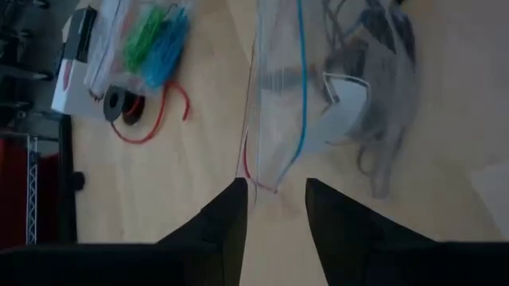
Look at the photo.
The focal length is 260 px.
- jaw tip to the small black spool distance (mm): 373
